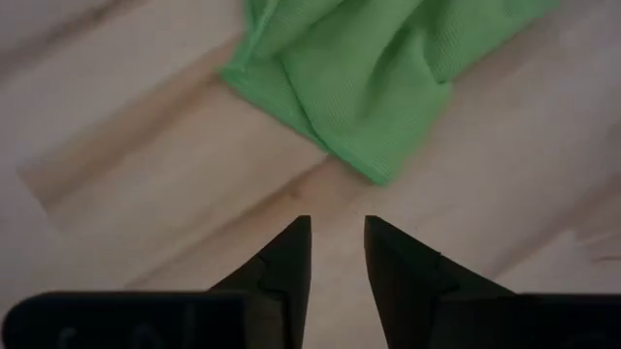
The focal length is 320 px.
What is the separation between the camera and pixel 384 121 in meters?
0.205

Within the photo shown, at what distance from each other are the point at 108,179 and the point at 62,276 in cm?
6.4

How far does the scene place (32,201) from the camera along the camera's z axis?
0.593ft

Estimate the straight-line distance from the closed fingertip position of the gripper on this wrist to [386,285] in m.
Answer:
0.030

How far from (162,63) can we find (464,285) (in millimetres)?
195

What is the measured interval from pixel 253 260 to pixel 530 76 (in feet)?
0.780

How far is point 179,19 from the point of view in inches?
7.33

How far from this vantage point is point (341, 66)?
0.199m

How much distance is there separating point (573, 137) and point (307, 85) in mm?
196

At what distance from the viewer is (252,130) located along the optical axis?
195 mm

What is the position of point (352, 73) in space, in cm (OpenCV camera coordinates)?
(2.5, -6.7, 20.0)

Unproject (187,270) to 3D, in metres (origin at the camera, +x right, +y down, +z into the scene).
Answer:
(-0.078, 0.058, 0.194)

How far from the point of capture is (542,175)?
0.730 feet

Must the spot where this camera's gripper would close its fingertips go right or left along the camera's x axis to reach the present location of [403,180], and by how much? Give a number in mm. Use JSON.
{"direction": "right", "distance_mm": 50}

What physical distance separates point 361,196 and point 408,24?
0.116 m

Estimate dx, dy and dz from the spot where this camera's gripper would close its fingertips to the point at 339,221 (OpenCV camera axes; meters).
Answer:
(0.007, 0.010, 0.096)

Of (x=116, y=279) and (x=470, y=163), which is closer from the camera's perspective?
(x=116, y=279)

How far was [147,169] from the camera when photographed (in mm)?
188

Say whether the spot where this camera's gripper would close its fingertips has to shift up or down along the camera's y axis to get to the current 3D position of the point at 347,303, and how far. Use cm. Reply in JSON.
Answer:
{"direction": "down", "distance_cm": 6.5}

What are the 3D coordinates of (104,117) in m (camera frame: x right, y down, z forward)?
(-0.123, -0.035, 0.184)

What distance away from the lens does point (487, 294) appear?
0.184 ft

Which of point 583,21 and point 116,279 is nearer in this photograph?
point 116,279

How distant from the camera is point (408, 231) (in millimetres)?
212

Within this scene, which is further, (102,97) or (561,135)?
(561,135)

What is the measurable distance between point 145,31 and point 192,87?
42 millimetres
